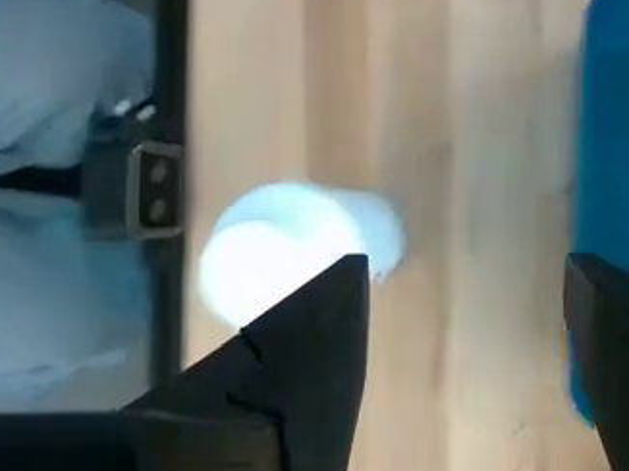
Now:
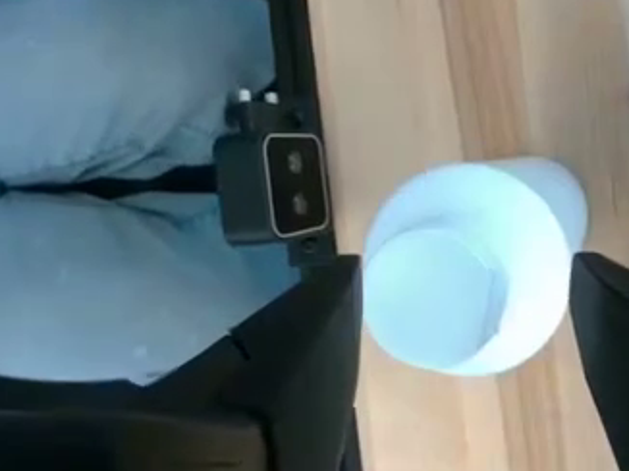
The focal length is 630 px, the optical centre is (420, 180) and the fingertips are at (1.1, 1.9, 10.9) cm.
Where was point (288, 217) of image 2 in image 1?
[148, 219]
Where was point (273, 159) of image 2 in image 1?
[142, 167]
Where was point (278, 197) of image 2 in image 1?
[143, 200]
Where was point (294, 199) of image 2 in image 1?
[154, 204]
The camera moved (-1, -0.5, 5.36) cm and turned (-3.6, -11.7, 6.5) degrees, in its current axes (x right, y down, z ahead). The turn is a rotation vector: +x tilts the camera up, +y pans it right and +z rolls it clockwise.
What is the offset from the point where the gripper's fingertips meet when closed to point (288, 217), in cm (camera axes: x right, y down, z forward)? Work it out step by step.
In image 1: (148, 219)
Lens distortion: small
Corrected for the turn = (148, 219) rotated by (3.6, 11.7, -6.5) degrees = (294, 200)
Shift in y = 200 - 217 = -17 px
Pixels from centre = 200 - 180 = 20 px
Depth = (focal length * move down - pixels from centre * move ahead) / shift = (630 * (-0.5) - 20 * 5.36) / (-17) = (-315 - 107.2) / (-17) = -422.2 / (-17) = 24.8 cm
Right of the camera = (x - centre x) * depth / focal length = (288 - 420) * 24.8 / 630 = -5.2 cm
Down from the camera = (y - centre y) * depth / focal length = (217 - 180) * 24.8 / 630 = 1.5 cm
Offset = (right, down, depth) - fingertips = (-5.2, 1.5, 24.8) - (1.1, 1.9, 10.9) = (-6.3, -0.4, 13.9) cm
Is that point where the fingertips would close? no
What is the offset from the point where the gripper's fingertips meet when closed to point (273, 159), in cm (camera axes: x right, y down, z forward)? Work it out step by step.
In image 1: (142, 167)
Lens distortion: small
Corrected for the turn = (142, 167) rotated by (3.6, 11.7, -6.5) degrees = (282, 152)
Shift in x = 282 - 273 = 9 px, too small to triangulate
Depth ≈ 24.9 cm
Right of the camera = (x - centre x) * depth / focal length = (273 - 420) * 24.9 / 630 = -5.8 cm
Down from the camera = (y - centre y) * depth / focal length = (159 - 180) * 24.9 / 630 = -0.8 cm
Offset = (right, down, depth) - fingertips = (-5.8, -0.8, 24.9) - (1.1, 1.9, 10.9) = (-6.9, -2.7, 14.0) cm
Is that point where the fingertips would close? no
